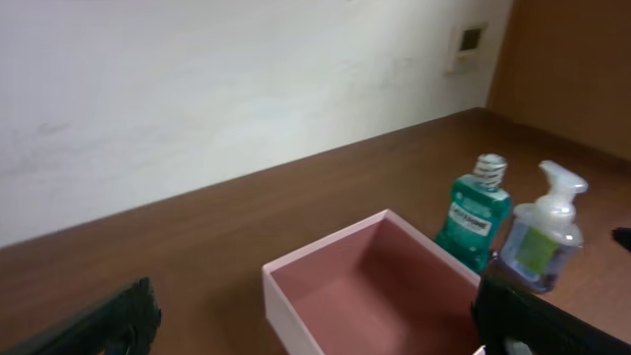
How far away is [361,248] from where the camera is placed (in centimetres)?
46.2

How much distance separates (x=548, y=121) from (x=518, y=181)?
0.33 meters

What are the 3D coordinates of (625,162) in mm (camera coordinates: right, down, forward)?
(739, -36, 772)

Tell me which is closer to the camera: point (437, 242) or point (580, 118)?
point (437, 242)

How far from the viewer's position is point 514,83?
0.94m

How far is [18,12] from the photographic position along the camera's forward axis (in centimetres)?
39.0

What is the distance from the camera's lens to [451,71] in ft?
2.92

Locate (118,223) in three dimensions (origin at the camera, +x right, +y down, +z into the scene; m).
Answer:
(-0.330, 0.077, 0.553)

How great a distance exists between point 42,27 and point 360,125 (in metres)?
0.60

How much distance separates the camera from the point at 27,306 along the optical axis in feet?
1.37

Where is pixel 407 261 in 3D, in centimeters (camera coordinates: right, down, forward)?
(12.4, 11.3, 44.2)

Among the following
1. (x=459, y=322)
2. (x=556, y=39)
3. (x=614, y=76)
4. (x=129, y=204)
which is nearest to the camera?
(x=459, y=322)

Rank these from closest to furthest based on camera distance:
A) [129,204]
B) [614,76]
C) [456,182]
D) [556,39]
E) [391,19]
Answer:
[456,182] → [129,204] → [391,19] → [614,76] → [556,39]

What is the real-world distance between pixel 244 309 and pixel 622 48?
948 mm

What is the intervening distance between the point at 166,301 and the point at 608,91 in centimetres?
101.4

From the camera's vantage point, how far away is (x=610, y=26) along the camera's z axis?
2.391 feet

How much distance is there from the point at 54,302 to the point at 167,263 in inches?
5.43

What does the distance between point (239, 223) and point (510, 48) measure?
89.0cm

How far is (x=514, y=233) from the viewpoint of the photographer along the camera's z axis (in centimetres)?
44.9

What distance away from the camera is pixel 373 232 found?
45.4 centimetres

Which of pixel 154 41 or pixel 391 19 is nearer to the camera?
pixel 154 41

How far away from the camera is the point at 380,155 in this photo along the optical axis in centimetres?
77.4
